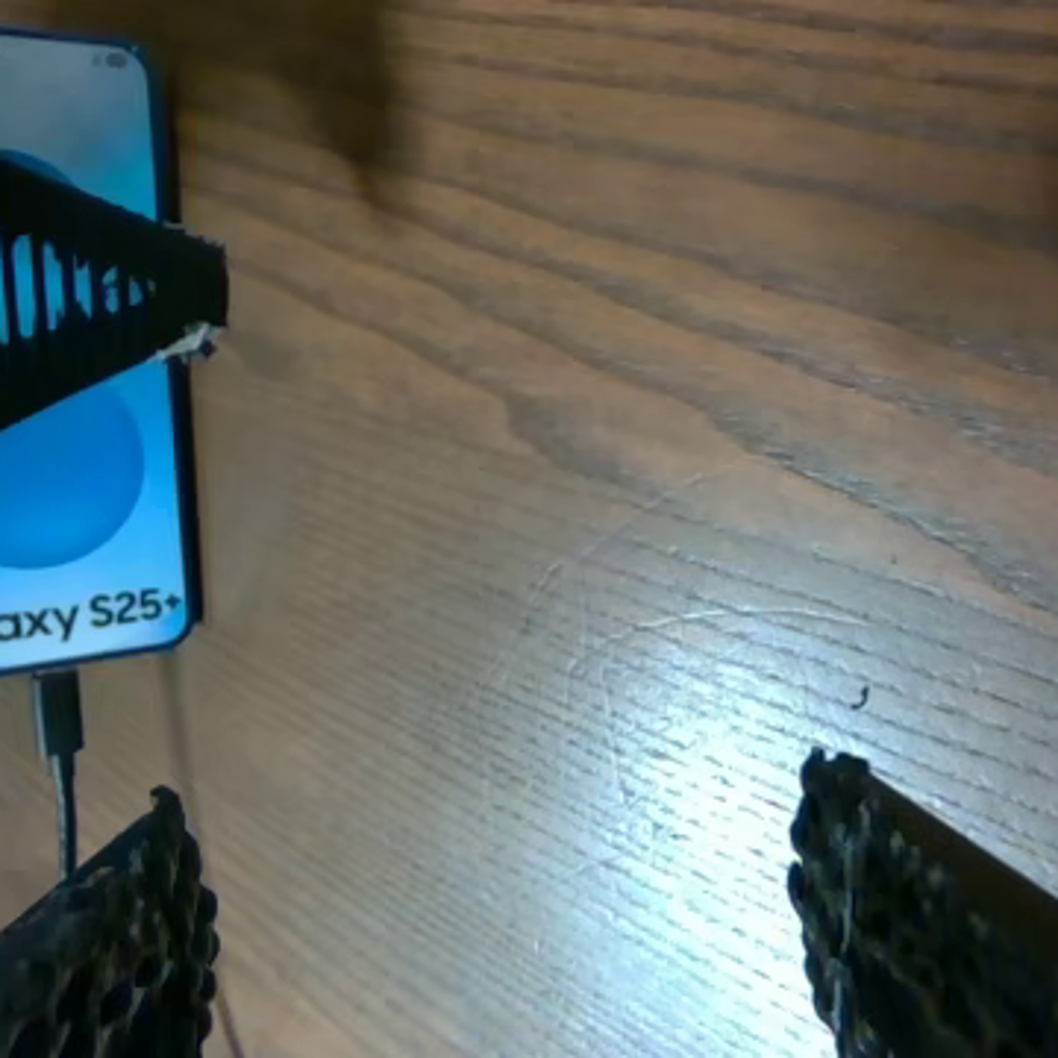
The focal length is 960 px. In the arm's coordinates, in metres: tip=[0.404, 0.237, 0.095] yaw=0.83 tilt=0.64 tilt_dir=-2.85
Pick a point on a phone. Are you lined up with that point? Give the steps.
Phone: at (30, 539)
Spot straight below the gripper: (768, 656)
Error right in the picture ≈ -0.169 m
Error up in the picture ≈ 0.014 m
Picture right, in the arm's axes = (cos(yaw), sin(yaw)) = (cos(0.83), sin(0.83)) = (0.675, 0.738)
Picture up, in the arm's axes = (-sin(yaw), cos(yaw)) = (-0.738, 0.675)
Move = error right × picture right + error up × picture up = -0.169 × (0.675, 0.738) + 0.014 × (-0.738, 0.675) = (-0.124, -0.115) m
New position = tip + move = (0.404, 0.237) + (-0.124, -0.115) = (0.280, 0.122) m
Distance to move = √((-0.124)² + (-0.115)²) = 0.169 m
Lined up (within 0.02 m)? 0.169 ≥ 0.02, so no
